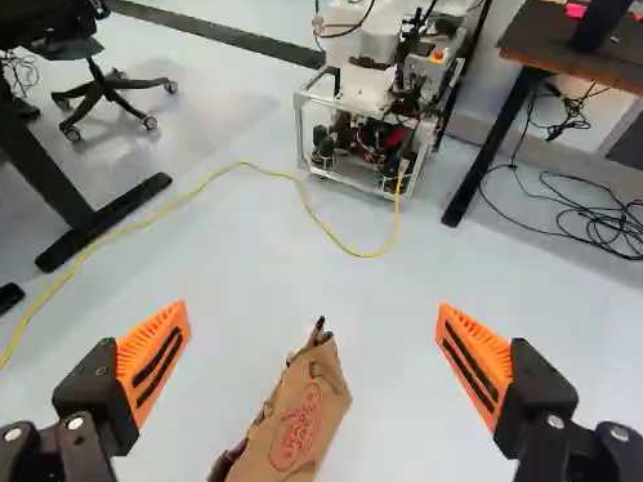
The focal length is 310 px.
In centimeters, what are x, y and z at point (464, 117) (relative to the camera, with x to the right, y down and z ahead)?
(69.7, -60.0, 152.9)

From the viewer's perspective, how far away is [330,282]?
3.516 ft

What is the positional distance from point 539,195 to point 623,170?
34.5cm

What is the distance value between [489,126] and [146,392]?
172.3cm

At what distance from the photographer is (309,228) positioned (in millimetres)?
1216

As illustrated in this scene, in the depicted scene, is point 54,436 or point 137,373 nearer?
point 54,436

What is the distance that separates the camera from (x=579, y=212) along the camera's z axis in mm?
1311

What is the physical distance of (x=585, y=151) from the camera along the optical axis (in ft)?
4.412

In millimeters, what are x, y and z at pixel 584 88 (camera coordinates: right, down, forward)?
(960, -558, 1140)

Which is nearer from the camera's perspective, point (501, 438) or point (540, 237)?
point (501, 438)

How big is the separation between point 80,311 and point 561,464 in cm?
124.9

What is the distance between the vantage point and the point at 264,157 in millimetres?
1477

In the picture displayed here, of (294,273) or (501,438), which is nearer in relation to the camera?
(501,438)

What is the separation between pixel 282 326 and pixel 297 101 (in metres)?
0.785

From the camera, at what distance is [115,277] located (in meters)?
1.061

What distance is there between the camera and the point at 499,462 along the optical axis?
771 millimetres

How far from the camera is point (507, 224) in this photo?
1.255 meters
